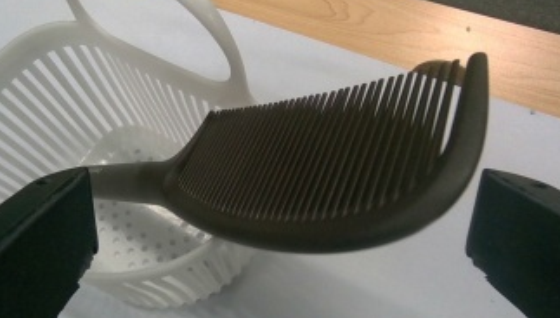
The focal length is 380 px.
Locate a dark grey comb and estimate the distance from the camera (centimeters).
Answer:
(328, 169), 9.8 centimeters

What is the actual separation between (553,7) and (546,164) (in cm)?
127.2

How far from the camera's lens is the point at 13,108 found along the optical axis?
0.173m

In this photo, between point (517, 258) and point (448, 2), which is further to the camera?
point (448, 2)

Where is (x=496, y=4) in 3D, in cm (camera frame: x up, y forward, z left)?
(47.8, 122.8, -66.7)

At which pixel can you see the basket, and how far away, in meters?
[25, 127], 0.184 meters

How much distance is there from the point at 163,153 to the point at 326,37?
0.166m

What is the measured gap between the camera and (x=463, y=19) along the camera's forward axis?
320 millimetres

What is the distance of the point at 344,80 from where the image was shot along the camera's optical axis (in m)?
0.266

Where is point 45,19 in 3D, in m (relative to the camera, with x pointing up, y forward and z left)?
(0.121, 0.308, 0.203)

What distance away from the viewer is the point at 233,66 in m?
0.130

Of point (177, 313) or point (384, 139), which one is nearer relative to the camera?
point (384, 139)

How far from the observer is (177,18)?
30.4 cm

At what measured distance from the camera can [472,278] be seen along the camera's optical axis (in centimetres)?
20.4

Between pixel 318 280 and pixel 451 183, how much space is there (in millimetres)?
139

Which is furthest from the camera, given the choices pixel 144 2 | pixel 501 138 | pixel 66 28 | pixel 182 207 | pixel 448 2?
pixel 448 2

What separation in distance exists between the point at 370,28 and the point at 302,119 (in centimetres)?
23.1

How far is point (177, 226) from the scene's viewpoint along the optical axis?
0.214m

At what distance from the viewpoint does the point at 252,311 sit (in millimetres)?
196
